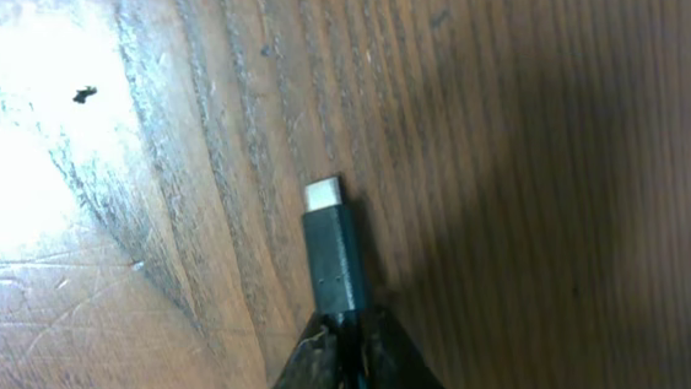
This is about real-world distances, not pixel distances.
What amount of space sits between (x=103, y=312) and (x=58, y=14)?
0.208ft

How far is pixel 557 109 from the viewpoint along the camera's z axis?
98 mm

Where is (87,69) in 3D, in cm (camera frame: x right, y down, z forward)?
(-5.2, -2.5, 7.9)

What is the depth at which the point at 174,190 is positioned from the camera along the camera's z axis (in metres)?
0.09

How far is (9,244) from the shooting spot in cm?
8.3

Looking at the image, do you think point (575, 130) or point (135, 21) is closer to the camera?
point (135, 21)

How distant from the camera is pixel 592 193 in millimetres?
105

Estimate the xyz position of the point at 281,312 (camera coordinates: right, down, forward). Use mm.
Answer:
(-16, 29, 97)

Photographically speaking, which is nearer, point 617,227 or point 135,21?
point 135,21

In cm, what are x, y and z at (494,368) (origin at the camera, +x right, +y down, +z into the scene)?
(4.1, 4.8, 11.1)

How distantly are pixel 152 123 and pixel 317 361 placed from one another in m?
0.06

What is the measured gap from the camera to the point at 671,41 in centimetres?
10.0

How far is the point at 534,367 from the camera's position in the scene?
0.11m

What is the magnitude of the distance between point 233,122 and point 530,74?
7.1 cm

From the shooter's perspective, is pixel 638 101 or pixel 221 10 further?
pixel 638 101

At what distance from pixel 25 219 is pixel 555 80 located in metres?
0.12

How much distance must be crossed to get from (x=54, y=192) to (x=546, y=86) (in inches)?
4.49

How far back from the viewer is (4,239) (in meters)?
0.08

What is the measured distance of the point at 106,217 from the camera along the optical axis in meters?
0.09

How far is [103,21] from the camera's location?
0.08 meters

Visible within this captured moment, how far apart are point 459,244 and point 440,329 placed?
0.93 inches
